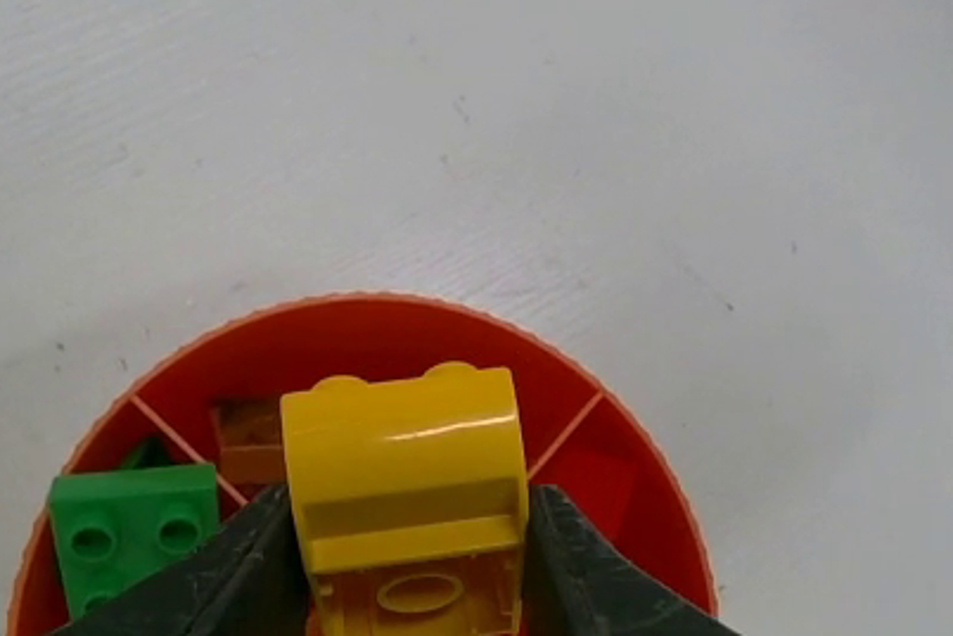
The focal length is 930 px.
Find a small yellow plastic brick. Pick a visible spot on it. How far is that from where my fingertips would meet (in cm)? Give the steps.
Where the fingertips would meet: at (413, 503), depth ≈ 14.9 cm
Small yellow plastic brick: at (404, 471), depth ≈ 12.2 cm
Ahead = object depth - fingertip depth = 12.2 - 14.9 = -2.7 cm
Right of the fingertips ≈ 0.0 cm
Down from the fingertips ≈ -0.7 cm
Straight-line distance = √(ahead² + right² + down²) = √((-2.7)² + 0.0² + (-0.7)²) = 2.8 cm
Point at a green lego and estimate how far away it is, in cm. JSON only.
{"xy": [124, 525], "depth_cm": 17.8}
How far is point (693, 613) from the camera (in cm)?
9.1
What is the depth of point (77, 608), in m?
0.183
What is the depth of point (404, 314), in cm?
21.2
